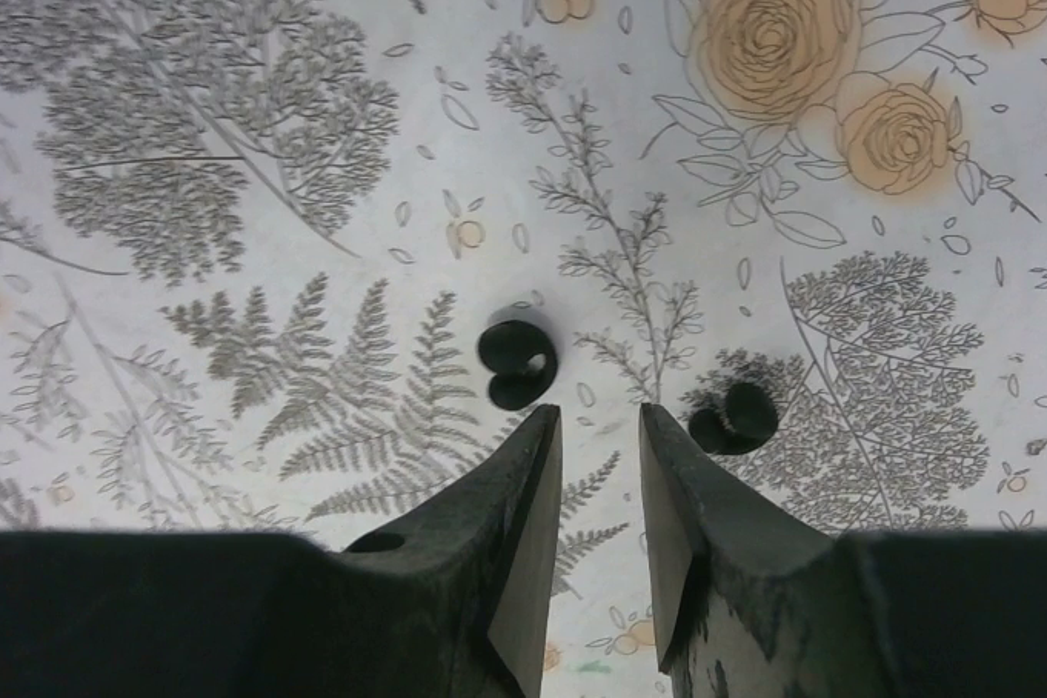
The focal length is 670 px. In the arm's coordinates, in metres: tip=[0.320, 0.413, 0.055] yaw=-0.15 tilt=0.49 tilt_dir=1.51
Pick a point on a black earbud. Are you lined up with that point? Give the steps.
Black earbud: at (517, 351)
Spot straight below the gripper: (609, 336)
Error right in the picture ≈ -0.026 m
Error up in the picture ≈ -0.003 m
Picture right, in the arm's axes = (cos(yaw), sin(yaw)) = (cos(-0.15), sin(-0.15)) = (0.989, -0.149)
Picture up, in the arm's axes = (-sin(yaw), cos(yaw)) = (0.149, 0.989)
Move = error right × picture right + error up × picture up = -0.026 × (0.989, -0.149) + (-0.003) × (0.149, 0.989) = (-0.026, 0.001) m
New position = tip + move = (0.320, 0.413) + (-0.026, 0.001) = (0.294, 0.414) m
Length of the move = √((-0.026)² + 0.001²) = 0.026 m
Lined up (within 0.02 m)? 0.026 ≥ 0.02, so no
